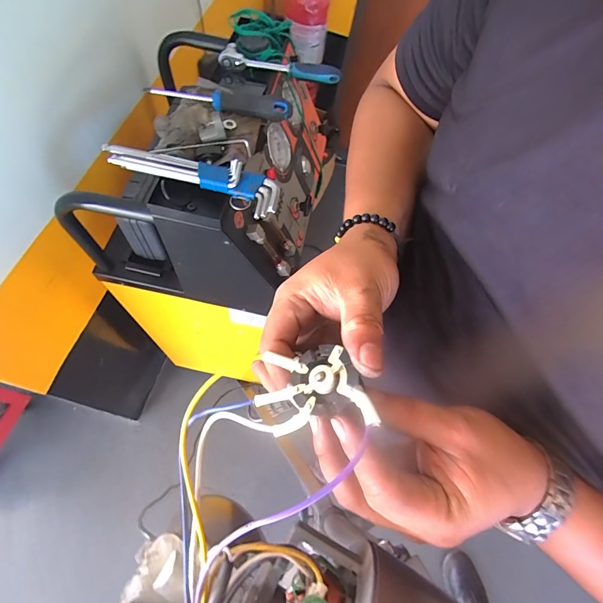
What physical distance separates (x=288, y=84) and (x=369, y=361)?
58.4cm

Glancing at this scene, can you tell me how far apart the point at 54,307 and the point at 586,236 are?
747 millimetres

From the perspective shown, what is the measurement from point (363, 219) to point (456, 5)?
0.169 meters

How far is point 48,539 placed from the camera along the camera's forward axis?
1.035 m

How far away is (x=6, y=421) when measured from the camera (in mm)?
1046

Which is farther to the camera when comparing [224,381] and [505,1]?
[224,381]

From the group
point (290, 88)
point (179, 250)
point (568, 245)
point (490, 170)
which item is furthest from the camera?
point (290, 88)

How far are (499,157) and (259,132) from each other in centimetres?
36.5

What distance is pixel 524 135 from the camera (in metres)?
0.183

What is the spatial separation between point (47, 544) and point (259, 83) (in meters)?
1.376

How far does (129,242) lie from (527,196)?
2.022ft

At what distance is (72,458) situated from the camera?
1.115 meters

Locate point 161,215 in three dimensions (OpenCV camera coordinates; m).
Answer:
(-0.175, -0.107, 0.426)

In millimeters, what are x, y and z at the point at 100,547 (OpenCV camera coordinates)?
(-621, 761, 1058)

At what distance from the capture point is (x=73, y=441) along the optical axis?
112.9 cm

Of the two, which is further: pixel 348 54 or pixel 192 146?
pixel 348 54

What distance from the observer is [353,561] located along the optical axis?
0.204m

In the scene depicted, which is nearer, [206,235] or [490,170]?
[490,170]

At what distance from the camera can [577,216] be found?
0.566 ft

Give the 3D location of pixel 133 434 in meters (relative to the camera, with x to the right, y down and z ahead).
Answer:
(-0.584, 0.461, 1.188)

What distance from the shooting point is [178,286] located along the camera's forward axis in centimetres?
62.6

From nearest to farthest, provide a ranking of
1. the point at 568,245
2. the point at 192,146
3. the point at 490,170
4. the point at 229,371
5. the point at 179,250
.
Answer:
the point at 568,245
the point at 490,170
the point at 192,146
the point at 179,250
the point at 229,371

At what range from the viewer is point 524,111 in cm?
18.2
